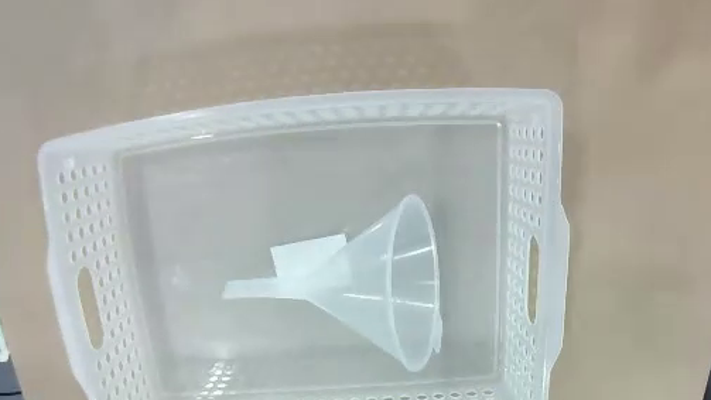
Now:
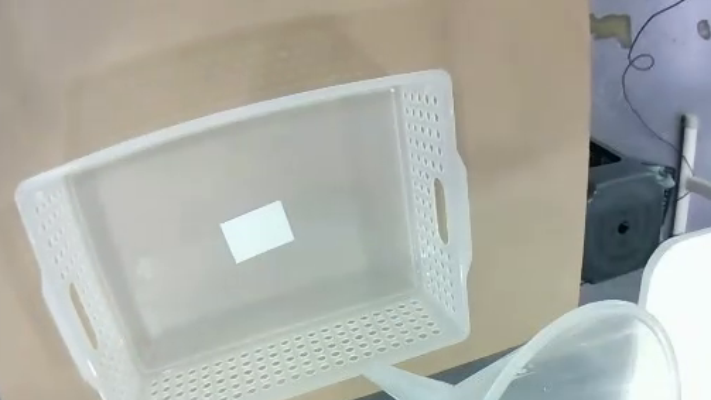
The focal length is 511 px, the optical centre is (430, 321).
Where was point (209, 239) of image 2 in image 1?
[256, 262]
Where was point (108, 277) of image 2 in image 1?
[140, 277]
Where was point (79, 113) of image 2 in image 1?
[142, 92]
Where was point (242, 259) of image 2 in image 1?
[290, 294]
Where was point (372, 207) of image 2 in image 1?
[456, 264]
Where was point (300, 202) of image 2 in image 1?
[368, 241]
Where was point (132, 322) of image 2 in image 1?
[157, 334]
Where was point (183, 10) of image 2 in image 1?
out of view
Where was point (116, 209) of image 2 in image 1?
[161, 204]
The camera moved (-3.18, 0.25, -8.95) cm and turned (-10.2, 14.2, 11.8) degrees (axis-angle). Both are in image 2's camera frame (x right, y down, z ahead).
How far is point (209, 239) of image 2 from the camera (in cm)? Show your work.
Match in image 1: (256, 262)
Lens distortion: too large to triangulate
Estimated depth ≈ 36.6 cm
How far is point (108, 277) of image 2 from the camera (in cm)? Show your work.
Match in image 1: (140, 277)
Lens distortion: too large to triangulate
Estimated depth ≈ 34.2 cm
